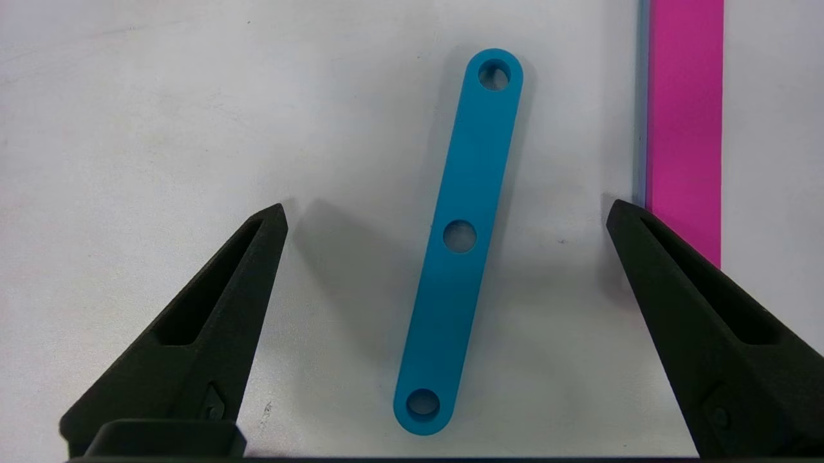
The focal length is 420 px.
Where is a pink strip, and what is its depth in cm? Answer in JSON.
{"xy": [685, 20], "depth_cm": 12.5}
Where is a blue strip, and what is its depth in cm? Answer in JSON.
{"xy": [487, 107], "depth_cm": 12.9}
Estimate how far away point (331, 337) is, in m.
0.132
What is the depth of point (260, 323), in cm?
10.6
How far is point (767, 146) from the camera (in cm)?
13.7
